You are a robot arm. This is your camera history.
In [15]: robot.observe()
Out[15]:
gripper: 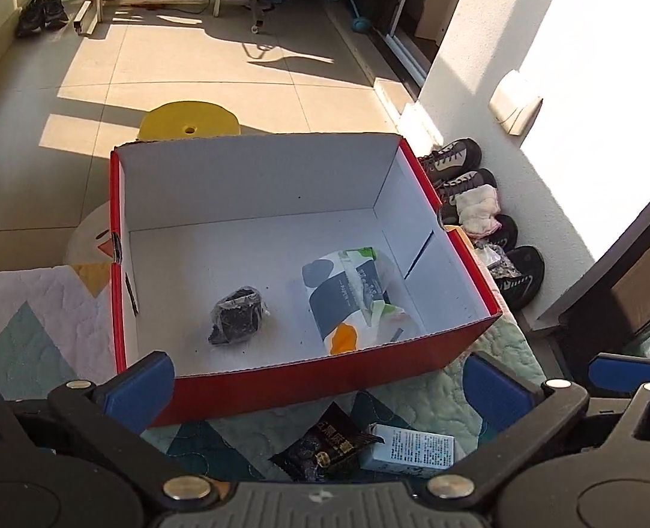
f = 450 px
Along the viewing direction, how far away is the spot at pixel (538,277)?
81.7 centimeters
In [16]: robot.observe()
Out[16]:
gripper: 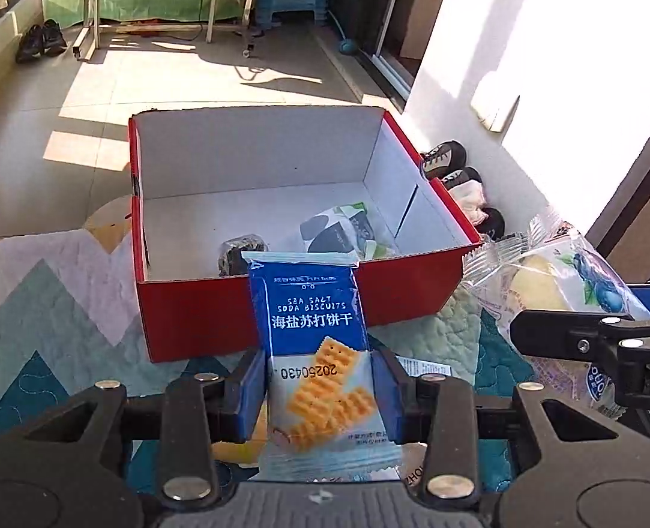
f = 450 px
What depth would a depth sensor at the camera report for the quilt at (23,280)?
36.1 centimeters
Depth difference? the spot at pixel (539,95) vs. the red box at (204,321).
47.6 centimeters
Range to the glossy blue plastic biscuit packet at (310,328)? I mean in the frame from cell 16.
15.7 centimeters
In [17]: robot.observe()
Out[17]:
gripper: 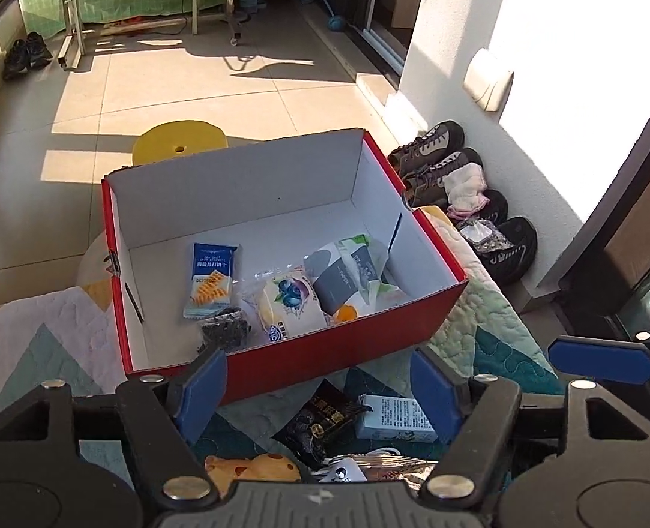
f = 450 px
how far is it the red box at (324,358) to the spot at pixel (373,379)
7.1 centimeters
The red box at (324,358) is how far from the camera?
36.7 centimeters
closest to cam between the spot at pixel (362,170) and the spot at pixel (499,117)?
the spot at pixel (362,170)
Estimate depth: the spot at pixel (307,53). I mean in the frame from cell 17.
161.0 centimeters
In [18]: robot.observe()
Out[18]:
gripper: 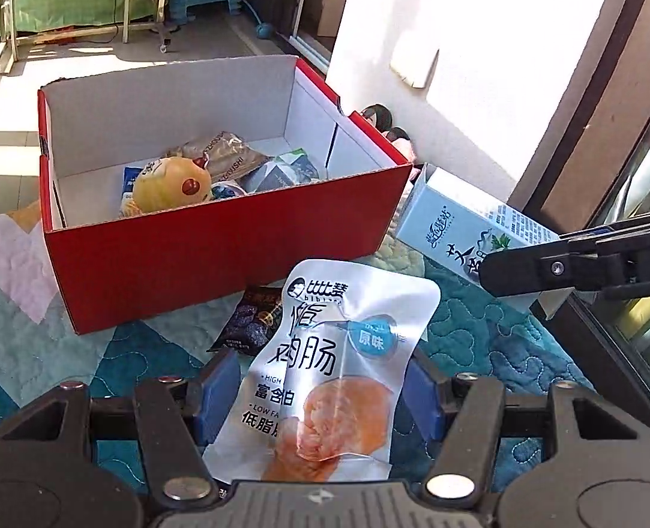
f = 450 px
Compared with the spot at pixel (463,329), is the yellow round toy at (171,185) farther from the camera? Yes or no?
no
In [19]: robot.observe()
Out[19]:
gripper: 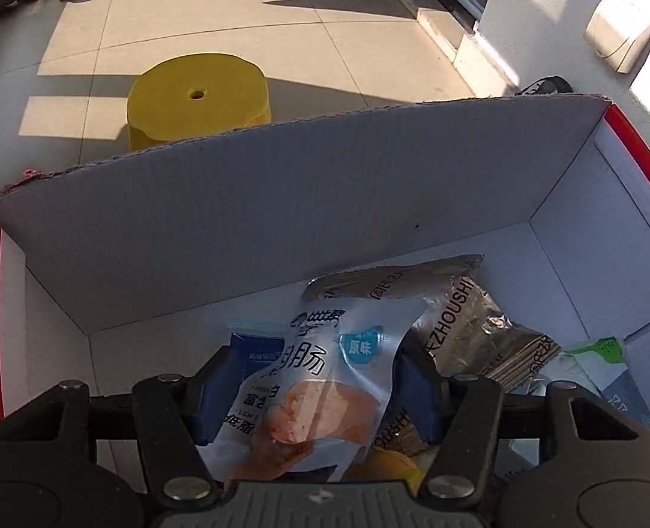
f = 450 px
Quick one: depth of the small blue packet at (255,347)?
20.1 centimeters
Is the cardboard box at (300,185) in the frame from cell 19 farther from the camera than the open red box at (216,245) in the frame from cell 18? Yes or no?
no
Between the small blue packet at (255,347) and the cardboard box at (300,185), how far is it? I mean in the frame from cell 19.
7.9 centimeters
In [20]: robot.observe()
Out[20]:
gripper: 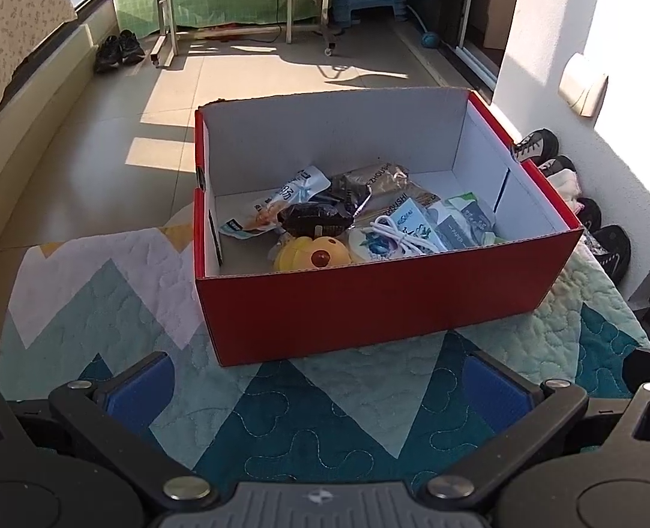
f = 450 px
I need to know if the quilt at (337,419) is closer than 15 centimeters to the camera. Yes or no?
no
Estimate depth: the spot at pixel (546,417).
7.9 centimeters
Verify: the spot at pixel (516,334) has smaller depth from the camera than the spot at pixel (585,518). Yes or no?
no
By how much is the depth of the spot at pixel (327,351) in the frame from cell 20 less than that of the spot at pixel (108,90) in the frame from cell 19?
51.9 centimeters
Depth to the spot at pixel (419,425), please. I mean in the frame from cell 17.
35.5 centimeters
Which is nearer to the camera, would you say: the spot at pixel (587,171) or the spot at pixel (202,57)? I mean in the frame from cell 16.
the spot at pixel (587,171)
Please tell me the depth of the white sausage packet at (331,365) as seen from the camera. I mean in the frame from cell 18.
12.8 centimeters
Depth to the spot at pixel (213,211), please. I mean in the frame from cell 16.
47.1 centimeters
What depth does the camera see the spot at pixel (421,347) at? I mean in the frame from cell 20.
35.2 centimeters
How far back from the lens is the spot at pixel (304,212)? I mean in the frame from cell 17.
52.6 centimeters
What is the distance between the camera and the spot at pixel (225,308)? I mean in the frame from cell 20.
27.3 centimeters
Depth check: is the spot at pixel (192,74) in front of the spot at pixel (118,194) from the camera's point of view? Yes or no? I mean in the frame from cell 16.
no
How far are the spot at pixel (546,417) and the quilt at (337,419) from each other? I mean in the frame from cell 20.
24.8 centimeters
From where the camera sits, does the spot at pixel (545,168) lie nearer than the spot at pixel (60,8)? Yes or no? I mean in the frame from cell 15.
yes
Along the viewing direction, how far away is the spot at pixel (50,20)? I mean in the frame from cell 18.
148.5 centimeters
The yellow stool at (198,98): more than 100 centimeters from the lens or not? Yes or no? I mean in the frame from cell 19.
no
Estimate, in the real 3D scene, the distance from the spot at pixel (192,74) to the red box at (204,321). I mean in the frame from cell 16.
143.8 centimeters
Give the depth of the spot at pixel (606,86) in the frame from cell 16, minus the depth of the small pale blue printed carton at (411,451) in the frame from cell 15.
30.8 centimeters
